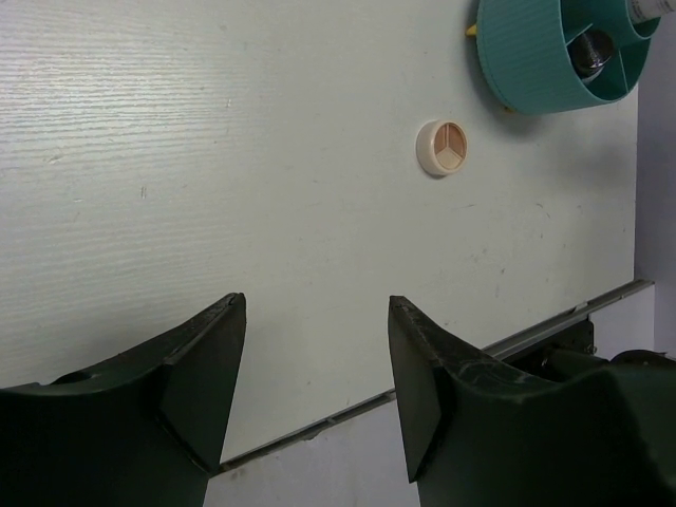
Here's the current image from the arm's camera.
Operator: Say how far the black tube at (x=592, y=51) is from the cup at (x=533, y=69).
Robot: approx 4.2 centimetres
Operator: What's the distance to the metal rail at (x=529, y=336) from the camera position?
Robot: The camera is 48.3 centimetres from the metal rail at (x=529, y=336).
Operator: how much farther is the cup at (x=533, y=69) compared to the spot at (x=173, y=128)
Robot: About 7.6 centimetres.
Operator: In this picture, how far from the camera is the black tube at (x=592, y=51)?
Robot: Somewhere near 31.1 centimetres.
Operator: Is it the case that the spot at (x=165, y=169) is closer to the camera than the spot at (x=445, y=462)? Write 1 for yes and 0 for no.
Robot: 0
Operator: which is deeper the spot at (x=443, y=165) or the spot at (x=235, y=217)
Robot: The spot at (x=443, y=165) is deeper.
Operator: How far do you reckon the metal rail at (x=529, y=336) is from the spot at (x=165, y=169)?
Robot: Looks like 43.0 centimetres.
